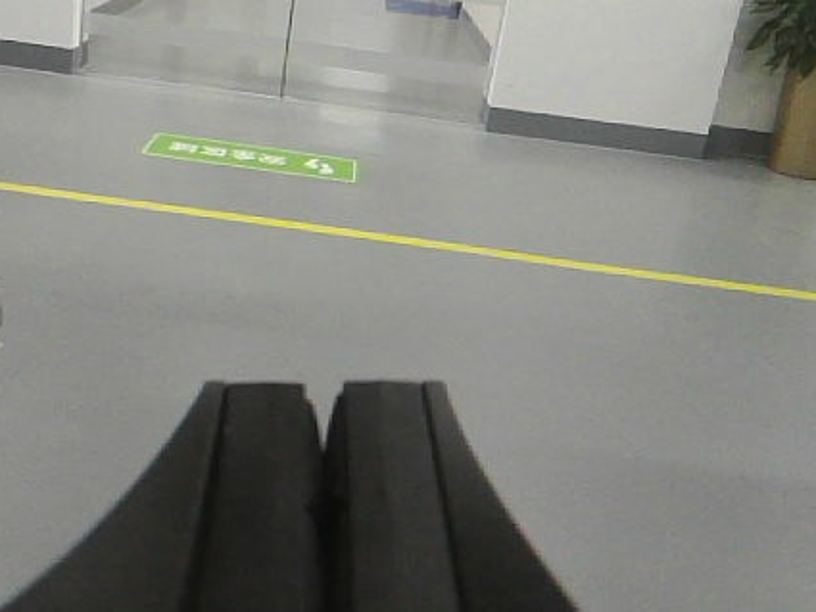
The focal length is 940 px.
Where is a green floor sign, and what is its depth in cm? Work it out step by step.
Pixel: (164, 146)
Edge pixels: (149, 142), (356, 171)
Apparent span = √((356 − 149)² + (171 − 142)²) = 209 px
Physical span ≈ 76.8 cm
Distance from the camera = focal length × physical span ÷ apparent span = 940 × 76.8 ÷ 209 = 345.4 cm
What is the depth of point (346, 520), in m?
0.096
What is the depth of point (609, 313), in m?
2.503
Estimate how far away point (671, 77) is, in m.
4.147
